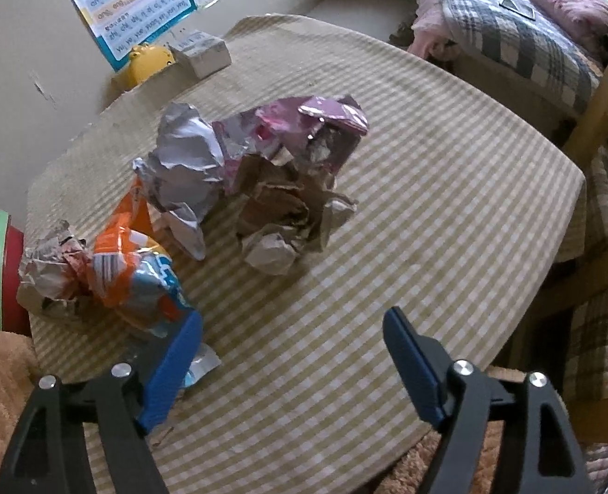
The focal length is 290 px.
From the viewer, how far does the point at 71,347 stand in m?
0.174

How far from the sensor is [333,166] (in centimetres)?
15.5

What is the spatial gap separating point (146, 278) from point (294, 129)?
0.364 feet

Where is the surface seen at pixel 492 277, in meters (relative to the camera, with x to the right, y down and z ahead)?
(0.125, 0.021, 0.158)

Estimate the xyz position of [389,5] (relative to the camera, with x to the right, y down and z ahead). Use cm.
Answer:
(58.1, -156.7, 130.7)

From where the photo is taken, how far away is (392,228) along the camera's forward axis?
0.185 meters

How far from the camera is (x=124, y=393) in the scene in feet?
0.201

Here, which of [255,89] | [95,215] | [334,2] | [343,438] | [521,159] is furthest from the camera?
[334,2]

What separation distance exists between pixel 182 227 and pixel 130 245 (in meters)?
0.047

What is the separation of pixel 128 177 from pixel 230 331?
0.196 meters

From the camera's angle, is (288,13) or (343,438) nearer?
(343,438)

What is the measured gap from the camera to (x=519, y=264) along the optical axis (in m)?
0.158

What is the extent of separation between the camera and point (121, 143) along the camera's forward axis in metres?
0.275

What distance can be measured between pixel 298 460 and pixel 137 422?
0.377ft

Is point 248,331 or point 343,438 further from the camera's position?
point 248,331

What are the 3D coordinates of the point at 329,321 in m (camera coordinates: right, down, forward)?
(0.015, 0.044, 0.165)

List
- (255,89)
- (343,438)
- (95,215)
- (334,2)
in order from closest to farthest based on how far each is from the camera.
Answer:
(343,438), (95,215), (255,89), (334,2)

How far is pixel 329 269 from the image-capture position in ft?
0.587

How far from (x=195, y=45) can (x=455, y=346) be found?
16.46 inches

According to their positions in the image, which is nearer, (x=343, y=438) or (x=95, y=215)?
(x=343, y=438)

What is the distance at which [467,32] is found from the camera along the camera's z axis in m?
0.244

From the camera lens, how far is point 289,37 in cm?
32.1

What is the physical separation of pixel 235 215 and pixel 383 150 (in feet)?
0.417
